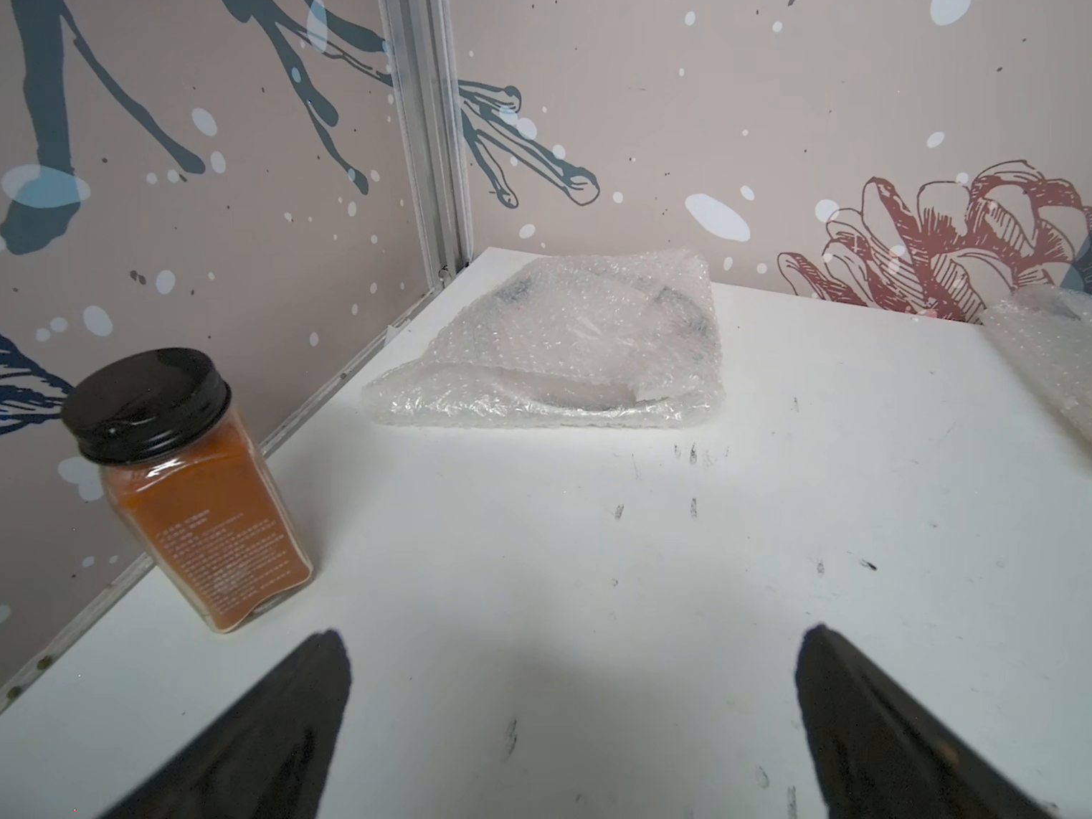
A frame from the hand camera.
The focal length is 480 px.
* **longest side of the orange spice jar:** 110mm.
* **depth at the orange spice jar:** 164mm.
